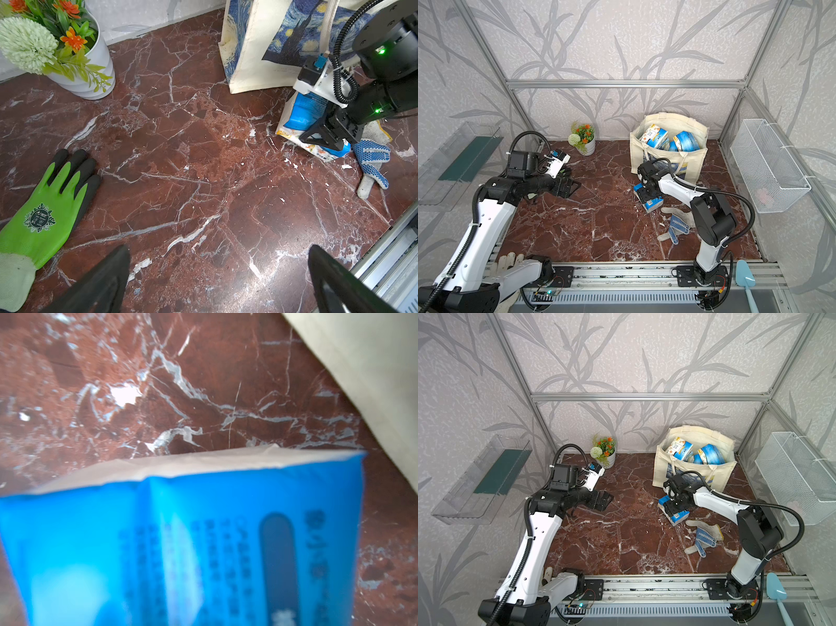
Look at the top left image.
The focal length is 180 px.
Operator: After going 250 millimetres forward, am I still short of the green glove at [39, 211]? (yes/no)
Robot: No.
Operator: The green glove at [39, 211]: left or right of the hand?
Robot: Left.
